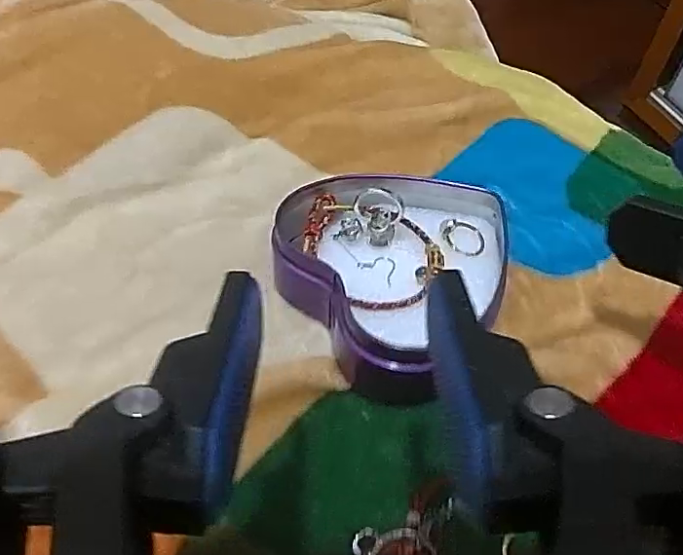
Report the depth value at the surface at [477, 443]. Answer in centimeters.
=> 8.2cm
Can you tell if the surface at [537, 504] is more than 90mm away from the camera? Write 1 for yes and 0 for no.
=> 0
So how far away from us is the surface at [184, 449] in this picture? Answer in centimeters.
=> 8.0cm
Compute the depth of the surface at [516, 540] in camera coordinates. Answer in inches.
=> 7.8in
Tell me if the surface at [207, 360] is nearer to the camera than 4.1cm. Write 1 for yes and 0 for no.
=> 0
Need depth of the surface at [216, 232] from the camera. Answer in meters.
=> 0.273m
